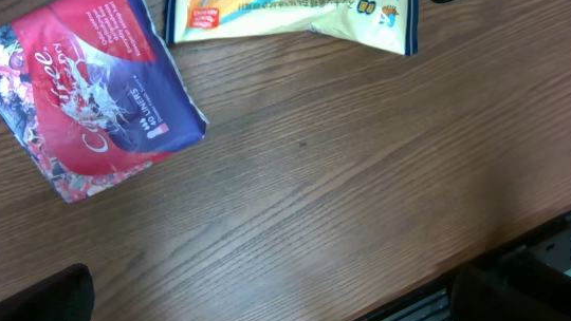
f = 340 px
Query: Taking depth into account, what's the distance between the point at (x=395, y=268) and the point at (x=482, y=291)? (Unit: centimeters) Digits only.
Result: 38.4
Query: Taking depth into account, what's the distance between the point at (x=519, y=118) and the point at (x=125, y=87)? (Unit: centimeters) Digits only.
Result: 44.8
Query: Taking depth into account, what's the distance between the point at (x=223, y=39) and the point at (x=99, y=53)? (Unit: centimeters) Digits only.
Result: 11.2
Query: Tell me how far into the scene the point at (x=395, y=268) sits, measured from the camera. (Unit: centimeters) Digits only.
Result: 43.6
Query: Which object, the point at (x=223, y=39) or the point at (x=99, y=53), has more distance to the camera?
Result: point at (x=223, y=39)
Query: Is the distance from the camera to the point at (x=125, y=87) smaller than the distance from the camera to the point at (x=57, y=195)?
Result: Yep
